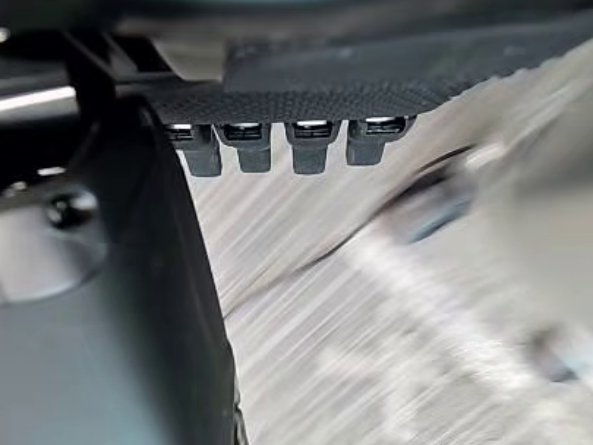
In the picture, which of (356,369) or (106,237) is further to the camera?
(356,369)

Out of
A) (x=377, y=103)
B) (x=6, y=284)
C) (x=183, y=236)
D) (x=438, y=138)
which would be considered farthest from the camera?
(x=438, y=138)

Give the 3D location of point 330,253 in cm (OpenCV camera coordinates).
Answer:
(4.8, 4.5, 63.0)

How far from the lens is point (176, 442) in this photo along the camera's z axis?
0.064 metres

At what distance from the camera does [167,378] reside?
0.196 feet

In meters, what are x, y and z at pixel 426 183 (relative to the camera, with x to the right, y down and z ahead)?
(0.172, -0.051, 0.599)

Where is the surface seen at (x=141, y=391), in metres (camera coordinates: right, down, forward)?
(-0.021, 0.022, 0.057)

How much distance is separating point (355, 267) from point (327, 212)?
0.282 feet

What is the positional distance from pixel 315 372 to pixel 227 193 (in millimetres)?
294

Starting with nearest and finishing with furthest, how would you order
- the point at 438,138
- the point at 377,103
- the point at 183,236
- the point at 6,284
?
the point at 6,284 → the point at 183,236 → the point at 377,103 → the point at 438,138

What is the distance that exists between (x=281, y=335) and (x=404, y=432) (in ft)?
0.729

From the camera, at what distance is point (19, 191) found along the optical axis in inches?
1.79

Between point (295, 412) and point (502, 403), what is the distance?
0.290 meters

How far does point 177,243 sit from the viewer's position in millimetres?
64

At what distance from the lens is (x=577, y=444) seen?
0.583 meters

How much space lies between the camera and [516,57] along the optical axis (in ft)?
0.204

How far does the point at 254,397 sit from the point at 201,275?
0.652 m

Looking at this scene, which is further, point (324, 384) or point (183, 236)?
point (324, 384)

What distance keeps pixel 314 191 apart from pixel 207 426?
1.847 feet

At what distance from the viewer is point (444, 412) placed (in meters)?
0.615

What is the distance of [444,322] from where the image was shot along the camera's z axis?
607mm

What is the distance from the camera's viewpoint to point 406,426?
62.6cm

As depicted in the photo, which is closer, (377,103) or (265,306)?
(377,103)
